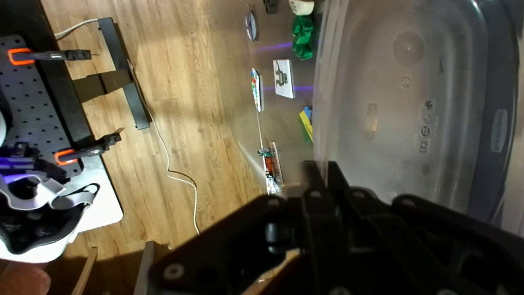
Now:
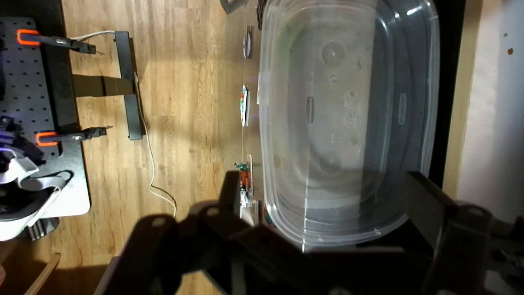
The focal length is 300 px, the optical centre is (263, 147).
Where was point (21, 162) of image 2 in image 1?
[48, 185]
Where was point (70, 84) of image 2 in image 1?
[74, 95]
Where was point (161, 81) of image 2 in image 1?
[156, 64]
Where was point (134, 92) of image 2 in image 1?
[132, 80]
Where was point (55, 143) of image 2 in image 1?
[75, 160]
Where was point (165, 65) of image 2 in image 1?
[156, 47]
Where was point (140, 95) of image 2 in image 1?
[138, 82]
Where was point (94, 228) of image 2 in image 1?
[123, 219]
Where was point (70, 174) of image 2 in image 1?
[97, 187]
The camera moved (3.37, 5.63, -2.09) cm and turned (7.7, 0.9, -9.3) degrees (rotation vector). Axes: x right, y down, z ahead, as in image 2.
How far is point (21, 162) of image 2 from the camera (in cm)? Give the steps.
Same point in image 1: (48, 185)
Lens distortion: small
With the camera's turn undone = (48, 185) rotated by (-7.7, -0.9, 9.3) degrees = (30, 190)
Parallax in y = 190 - 162 = 28 px
Pixels from centre = 190 - 147 = 43 px
Depth = (focal length * move down - pixels from centre * move ahead) / parallax = (300 * 5.63 - 43 * (-2.09)) / 28 = (1689 - (-89.87)) / 28 = 1778.87 / 28 = 63.5 cm
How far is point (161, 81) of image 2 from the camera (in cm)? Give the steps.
Same point in image 1: (156, 64)
Lens distortion: small
With the camera's turn undone = (156, 64) rotated by (-7.7, -0.9, 9.3) degrees = (165, 90)
Parallax in y = 90 - 81 = 9 px, too small to triangulate
Depth ≈ 179.2 cm
